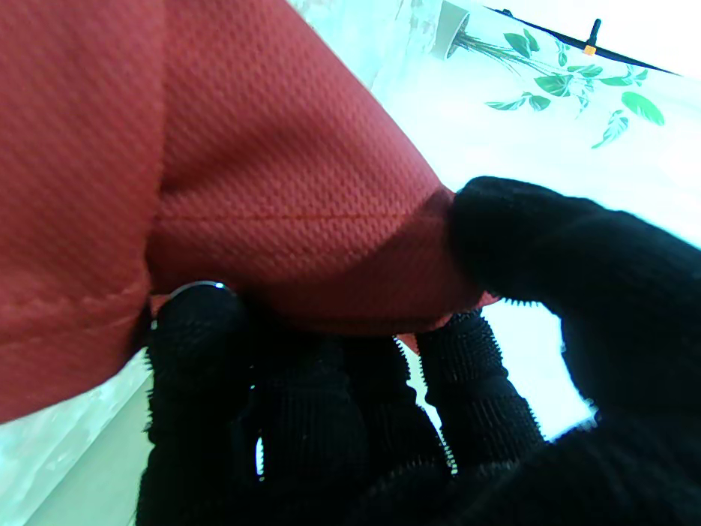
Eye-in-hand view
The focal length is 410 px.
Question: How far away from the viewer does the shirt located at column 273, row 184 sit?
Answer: Somewhere near 8.5 cm.

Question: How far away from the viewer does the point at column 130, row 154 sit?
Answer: Somewhere near 7.8 cm.

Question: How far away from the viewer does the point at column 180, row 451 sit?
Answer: Somewhere near 8.4 cm.

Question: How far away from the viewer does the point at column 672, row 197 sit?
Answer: Somewhere near 61.5 cm.

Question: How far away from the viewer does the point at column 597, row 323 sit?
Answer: Somewhere near 5.9 cm.

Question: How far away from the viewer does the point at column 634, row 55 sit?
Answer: Somewhere near 93.7 cm.

